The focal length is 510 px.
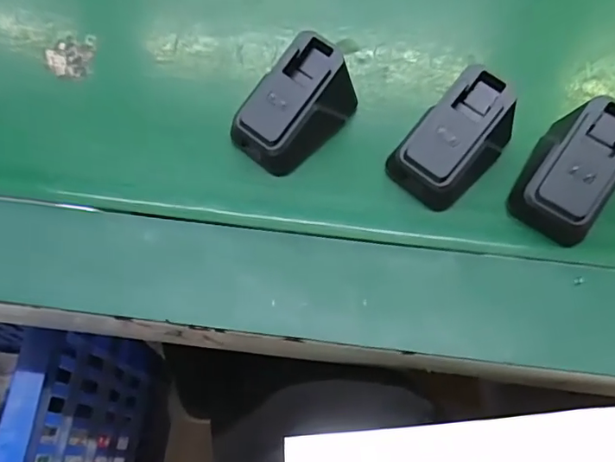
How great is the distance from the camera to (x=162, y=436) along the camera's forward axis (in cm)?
64.9

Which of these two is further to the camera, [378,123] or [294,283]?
[378,123]

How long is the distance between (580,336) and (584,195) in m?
0.068

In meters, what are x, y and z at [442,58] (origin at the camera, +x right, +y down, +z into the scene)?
(0.083, -0.106, 0.315)

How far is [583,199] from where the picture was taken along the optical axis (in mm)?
249

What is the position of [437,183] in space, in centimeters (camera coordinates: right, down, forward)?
(6.5, -2.4, 25.8)

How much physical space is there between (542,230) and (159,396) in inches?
20.24

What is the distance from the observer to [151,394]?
60.6 cm

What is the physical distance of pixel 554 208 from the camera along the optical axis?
25.4 cm

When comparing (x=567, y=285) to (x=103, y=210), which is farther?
(x=103, y=210)

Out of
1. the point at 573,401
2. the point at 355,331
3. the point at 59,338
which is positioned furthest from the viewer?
the point at 59,338

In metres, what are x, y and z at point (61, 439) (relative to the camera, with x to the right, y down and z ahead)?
(-0.181, 0.153, 0.377)

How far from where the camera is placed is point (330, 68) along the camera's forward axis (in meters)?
0.261

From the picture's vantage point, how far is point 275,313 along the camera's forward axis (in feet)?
0.791

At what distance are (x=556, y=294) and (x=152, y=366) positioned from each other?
1.568ft

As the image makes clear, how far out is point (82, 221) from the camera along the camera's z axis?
27.4cm

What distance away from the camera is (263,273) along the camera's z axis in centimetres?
24.6

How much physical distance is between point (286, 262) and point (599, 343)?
0.153 meters

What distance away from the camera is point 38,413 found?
309 mm

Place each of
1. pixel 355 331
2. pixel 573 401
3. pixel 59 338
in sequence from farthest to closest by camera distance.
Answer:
pixel 59 338
pixel 573 401
pixel 355 331

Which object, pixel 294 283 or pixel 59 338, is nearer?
pixel 294 283

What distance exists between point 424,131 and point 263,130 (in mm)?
82

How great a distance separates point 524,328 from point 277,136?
153mm
